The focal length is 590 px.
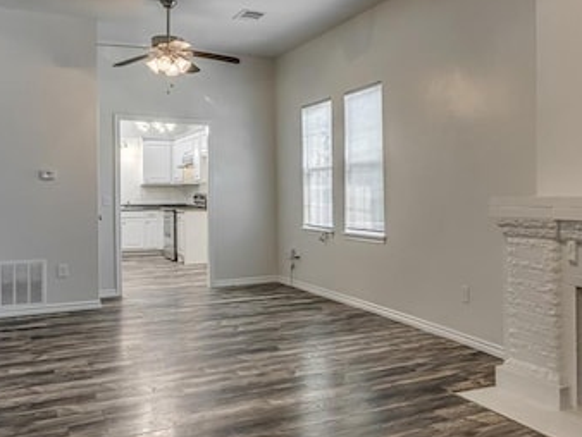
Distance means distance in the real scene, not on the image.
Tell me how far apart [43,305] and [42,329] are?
0.78m

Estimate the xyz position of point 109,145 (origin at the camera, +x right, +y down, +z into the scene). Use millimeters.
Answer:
(-2103, -860, 7015)

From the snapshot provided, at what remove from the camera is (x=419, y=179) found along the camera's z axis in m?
4.84

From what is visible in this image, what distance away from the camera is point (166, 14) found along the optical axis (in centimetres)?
570

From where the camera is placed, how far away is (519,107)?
148 inches

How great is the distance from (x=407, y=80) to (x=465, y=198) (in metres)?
1.28

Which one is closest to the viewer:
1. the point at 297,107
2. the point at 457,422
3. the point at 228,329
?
the point at 457,422

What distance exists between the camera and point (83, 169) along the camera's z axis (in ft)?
20.0

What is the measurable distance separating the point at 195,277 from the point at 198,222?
5.89 feet

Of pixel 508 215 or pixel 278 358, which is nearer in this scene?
pixel 508 215

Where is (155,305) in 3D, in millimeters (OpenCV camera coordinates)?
(-1408, 912, 6337)

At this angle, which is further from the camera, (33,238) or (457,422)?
(33,238)

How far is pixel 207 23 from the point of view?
5.99m

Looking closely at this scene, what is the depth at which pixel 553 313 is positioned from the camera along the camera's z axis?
10.1 ft

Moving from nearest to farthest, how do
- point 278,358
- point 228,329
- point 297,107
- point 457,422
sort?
point 457,422, point 278,358, point 228,329, point 297,107

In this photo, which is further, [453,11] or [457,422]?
[453,11]

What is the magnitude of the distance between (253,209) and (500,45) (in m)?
4.28

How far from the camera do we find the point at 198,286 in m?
7.55

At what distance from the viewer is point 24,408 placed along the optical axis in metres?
3.33

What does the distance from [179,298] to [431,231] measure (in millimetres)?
3220

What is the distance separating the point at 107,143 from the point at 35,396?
4037 millimetres

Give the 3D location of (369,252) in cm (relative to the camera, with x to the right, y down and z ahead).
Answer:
(77, 32, 568)

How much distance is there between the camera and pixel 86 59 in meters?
6.06
